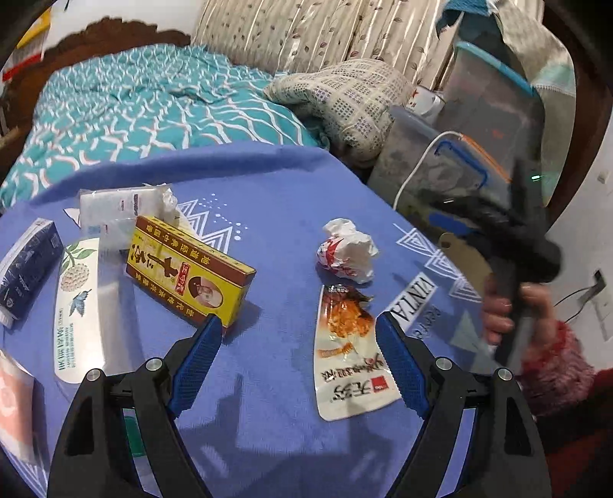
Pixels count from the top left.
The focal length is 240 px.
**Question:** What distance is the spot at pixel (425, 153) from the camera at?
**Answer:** Depth: 459 mm.

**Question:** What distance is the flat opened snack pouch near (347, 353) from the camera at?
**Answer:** Depth: 196 mm.

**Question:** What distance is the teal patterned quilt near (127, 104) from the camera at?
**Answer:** Depth: 545 mm.

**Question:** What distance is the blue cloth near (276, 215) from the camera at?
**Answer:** Depth: 324 mm.

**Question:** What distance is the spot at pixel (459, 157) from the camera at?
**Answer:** Depth: 425 mm.

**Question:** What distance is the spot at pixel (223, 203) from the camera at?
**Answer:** Depth: 314 mm.

